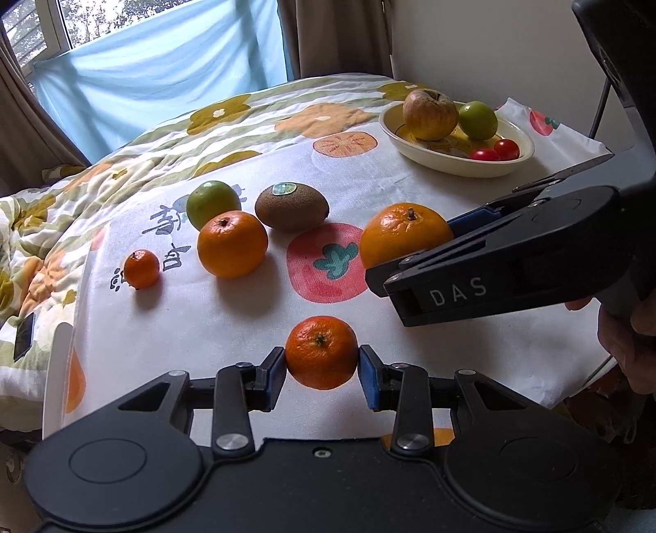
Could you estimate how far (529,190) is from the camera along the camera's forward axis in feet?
0.48

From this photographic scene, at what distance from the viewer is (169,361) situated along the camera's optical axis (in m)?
0.20

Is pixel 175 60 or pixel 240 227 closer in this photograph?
pixel 240 227

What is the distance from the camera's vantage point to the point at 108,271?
276 mm

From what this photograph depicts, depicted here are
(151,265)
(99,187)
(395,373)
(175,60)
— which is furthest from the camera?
(175,60)

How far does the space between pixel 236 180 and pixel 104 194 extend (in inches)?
30.13

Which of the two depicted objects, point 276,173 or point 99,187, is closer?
point 276,173

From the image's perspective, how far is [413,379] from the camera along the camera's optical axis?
0.09 m

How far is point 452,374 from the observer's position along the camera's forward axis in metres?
0.17

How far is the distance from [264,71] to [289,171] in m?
1.40

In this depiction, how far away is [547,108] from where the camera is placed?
2.127 ft

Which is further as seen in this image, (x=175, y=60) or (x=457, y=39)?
(x=175, y=60)

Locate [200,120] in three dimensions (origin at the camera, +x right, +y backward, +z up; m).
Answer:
(-0.479, -1.006, 0.642)

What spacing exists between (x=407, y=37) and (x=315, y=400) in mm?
1549

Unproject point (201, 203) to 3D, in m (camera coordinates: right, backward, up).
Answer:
(-0.110, -0.257, 0.074)

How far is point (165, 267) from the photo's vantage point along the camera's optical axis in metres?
0.27

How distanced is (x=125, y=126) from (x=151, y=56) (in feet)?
1.28

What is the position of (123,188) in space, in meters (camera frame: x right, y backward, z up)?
(-0.629, -0.785, 0.302)

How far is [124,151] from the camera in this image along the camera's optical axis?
93.2cm

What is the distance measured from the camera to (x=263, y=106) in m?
0.98

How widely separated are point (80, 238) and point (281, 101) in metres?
0.84

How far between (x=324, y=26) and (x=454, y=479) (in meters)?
1.63

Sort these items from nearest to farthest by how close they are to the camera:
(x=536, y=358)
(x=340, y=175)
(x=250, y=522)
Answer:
(x=250, y=522) → (x=536, y=358) → (x=340, y=175)
